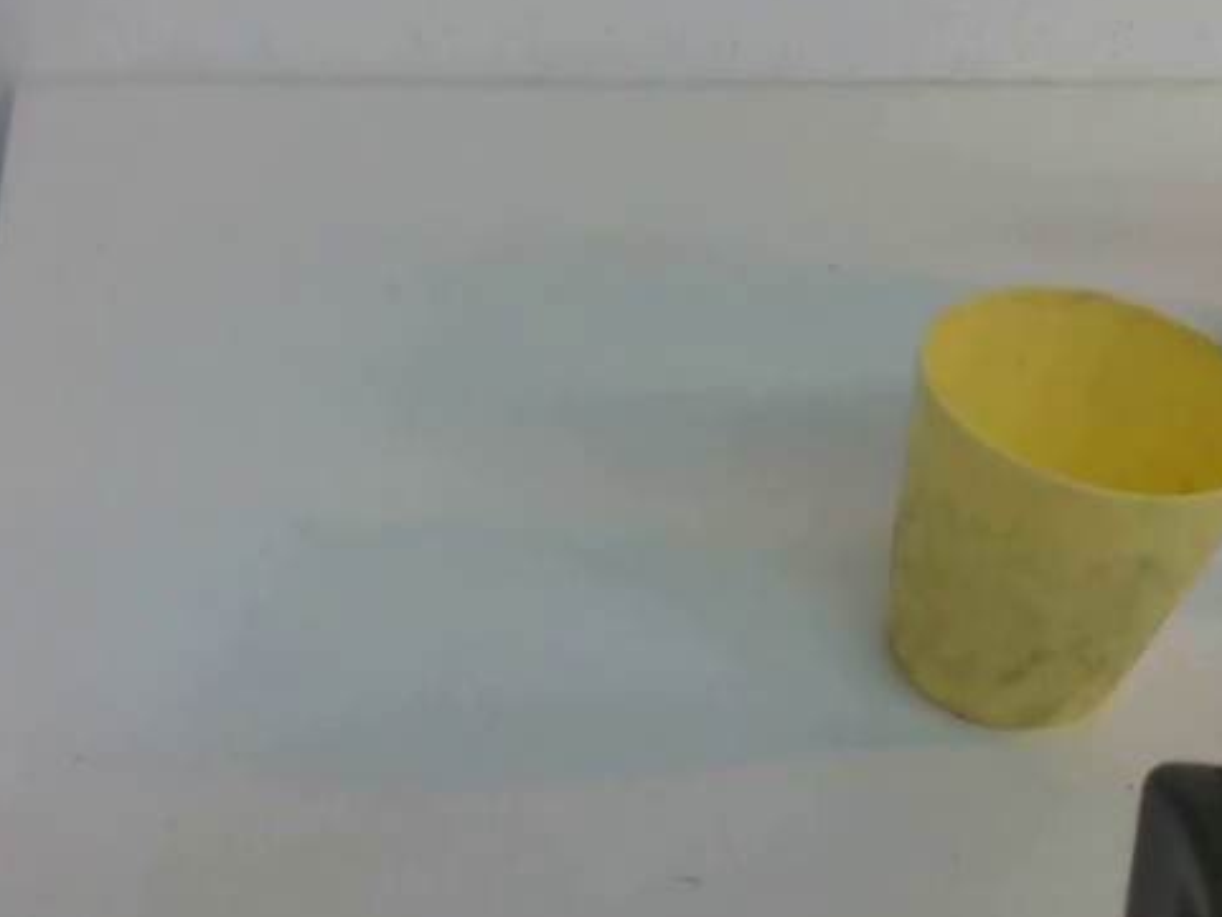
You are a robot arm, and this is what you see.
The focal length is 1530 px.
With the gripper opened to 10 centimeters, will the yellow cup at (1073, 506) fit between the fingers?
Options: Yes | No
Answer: Yes
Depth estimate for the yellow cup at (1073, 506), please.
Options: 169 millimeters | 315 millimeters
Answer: 315 millimeters
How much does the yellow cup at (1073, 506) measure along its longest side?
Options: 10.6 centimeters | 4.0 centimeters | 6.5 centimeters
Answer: 10.6 centimeters
